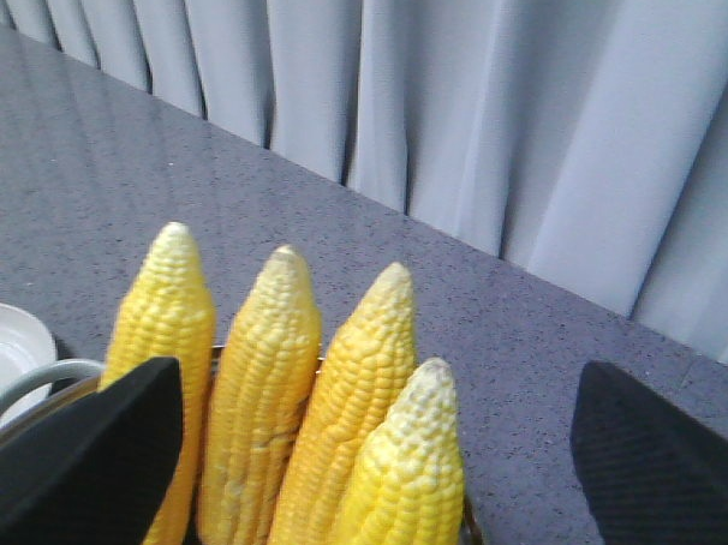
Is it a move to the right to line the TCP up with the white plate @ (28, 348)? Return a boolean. false
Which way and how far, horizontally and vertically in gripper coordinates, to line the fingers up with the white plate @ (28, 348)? Left: 27.6 cm, then down: 16.7 cm.
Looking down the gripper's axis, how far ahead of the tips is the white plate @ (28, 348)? 31.3 cm.
